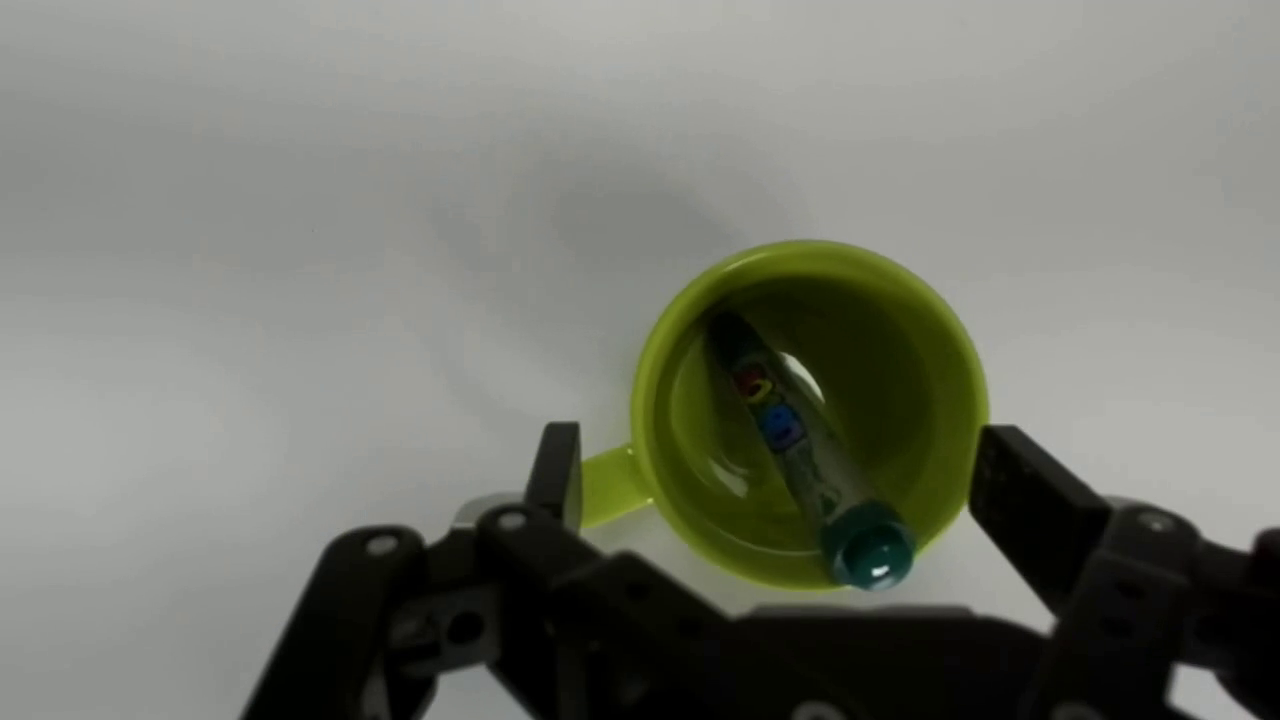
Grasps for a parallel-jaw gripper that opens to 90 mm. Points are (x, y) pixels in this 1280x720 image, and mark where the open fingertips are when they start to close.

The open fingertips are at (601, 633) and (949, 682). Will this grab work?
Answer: No

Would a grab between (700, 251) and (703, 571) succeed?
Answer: Yes

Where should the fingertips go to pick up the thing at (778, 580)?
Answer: [[618, 450], [964, 484]]

